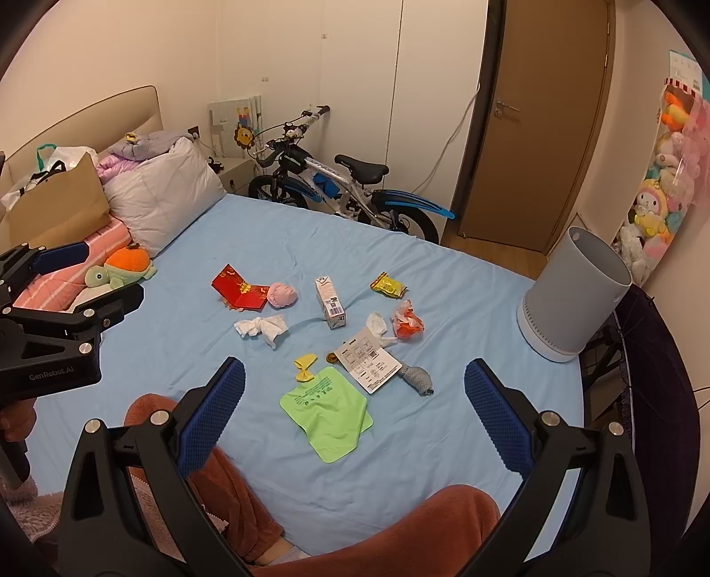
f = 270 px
<question>Okay, how far behind the spot at (150, 183) does the spot at (294, 88) sit? I need it in inches.</question>
<answer>20.2 inches</answer>
<question>Okay, how far behind the spot at (377, 357) does the spot at (156, 219) sit? I need it in inches.</question>
<answer>7.0 inches</answer>
<question>Okay, how far behind the spot at (424, 505) does the spot at (382, 326) sit? I need it in inches.</question>
<answer>11.7 inches</answer>
<question>Camera distance of the spot at (346, 380)? I need it in inches.</question>
<answer>20.9 inches</answer>
